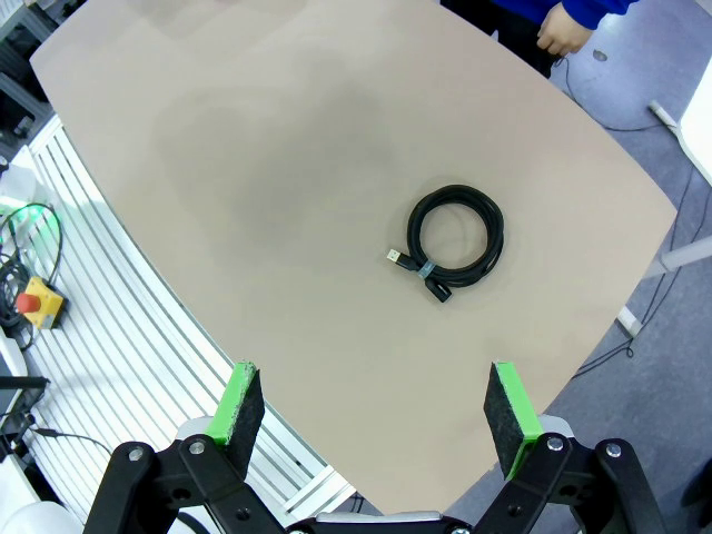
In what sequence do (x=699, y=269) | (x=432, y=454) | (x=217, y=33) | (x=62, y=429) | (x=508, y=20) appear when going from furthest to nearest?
(x=699, y=269)
(x=508, y=20)
(x=62, y=429)
(x=217, y=33)
(x=432, y=454)

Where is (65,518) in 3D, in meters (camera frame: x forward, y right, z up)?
(0.287, -0.308, -0.257)

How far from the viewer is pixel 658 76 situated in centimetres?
150.9

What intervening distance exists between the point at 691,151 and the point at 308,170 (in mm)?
662

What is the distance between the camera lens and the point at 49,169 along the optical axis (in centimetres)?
71.7

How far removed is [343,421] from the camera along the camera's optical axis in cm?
45.0

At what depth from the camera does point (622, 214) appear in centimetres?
47.5

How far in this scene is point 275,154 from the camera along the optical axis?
20.24 inches

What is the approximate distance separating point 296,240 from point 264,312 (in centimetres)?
9.6

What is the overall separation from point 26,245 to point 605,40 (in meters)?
2.525

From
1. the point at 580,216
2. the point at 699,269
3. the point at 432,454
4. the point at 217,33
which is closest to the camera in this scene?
the point at 432,454

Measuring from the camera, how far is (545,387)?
44.3cm

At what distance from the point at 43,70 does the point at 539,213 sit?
99.4 centimetres

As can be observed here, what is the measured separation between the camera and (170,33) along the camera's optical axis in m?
0.576

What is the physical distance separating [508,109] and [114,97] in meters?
0.640

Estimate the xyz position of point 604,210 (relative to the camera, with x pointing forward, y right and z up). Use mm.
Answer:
(477, 344, 91)

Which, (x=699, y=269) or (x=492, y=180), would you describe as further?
(x=699, y=269)

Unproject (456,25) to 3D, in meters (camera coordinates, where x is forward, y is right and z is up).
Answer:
(0.541, 0.162, 0.403)

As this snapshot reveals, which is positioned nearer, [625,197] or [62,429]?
[625,197]

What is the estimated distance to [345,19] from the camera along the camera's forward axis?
0.554m

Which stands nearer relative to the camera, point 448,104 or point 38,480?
point 448,104

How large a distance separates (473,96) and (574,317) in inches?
13.07

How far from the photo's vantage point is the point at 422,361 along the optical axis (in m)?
0.458
